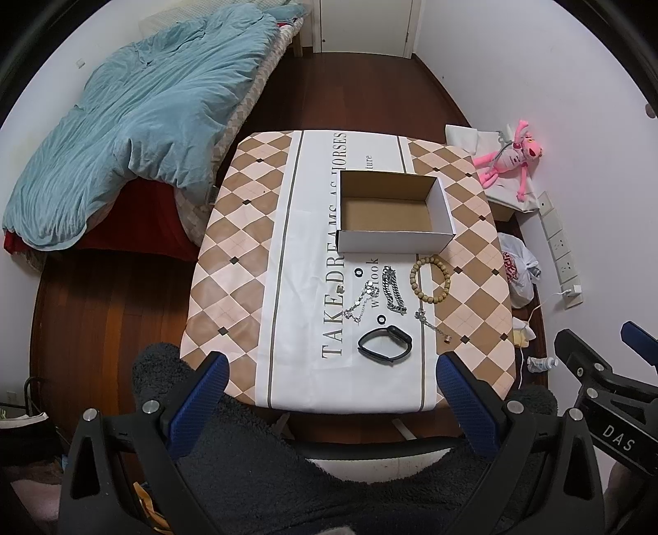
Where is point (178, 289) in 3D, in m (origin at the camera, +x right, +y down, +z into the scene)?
(-0.589, 0.039, 0.846)

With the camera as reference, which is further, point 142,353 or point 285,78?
point 285,78

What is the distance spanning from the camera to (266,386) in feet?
1.09

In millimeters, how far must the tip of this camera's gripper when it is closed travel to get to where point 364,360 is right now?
239

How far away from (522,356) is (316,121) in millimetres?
1494

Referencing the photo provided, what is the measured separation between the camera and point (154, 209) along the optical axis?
50.8 centimetres

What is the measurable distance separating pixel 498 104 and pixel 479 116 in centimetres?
20.4

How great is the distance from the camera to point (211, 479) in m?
0.23

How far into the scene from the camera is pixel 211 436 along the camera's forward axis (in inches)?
10.83

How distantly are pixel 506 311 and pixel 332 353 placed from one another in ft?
1.04

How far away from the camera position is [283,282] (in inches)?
15.36

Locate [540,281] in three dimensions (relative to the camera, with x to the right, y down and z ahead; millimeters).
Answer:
(828, 7, 743)

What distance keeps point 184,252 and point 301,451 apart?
1.962 feet

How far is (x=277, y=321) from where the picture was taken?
14.50 inches

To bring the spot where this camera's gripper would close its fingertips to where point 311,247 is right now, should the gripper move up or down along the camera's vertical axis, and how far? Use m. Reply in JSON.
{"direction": "up", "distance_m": 0.087}

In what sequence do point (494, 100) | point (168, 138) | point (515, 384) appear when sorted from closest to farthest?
point (168, 138), point (515, 384), point (494, 100)

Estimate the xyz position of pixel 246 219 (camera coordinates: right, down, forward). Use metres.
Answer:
(-0.154, -0.108, 0.432)

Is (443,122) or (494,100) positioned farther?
(443,122)

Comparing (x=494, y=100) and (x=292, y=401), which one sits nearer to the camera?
(x=292, y=401)

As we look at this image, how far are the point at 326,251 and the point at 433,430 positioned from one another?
692mm

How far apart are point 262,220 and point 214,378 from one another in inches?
14.83

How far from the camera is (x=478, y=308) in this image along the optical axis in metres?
0.38

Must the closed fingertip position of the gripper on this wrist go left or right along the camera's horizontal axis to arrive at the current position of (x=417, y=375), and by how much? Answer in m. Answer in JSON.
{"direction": "right", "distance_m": 0.128}

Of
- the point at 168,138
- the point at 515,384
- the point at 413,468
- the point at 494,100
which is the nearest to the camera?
the point at 413,468

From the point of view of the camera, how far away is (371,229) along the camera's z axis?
42.4cm

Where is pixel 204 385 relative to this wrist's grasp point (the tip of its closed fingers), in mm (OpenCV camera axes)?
(-49, 7, -47)

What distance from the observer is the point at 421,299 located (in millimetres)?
382
